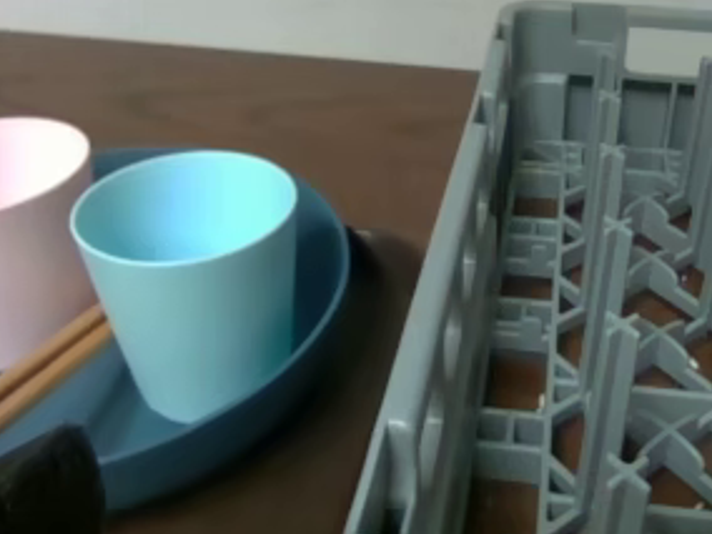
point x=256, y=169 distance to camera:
31.3 cm
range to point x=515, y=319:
35.6 cm
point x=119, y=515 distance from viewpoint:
30.0 cm
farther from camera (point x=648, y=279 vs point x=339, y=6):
point x=339, y=6
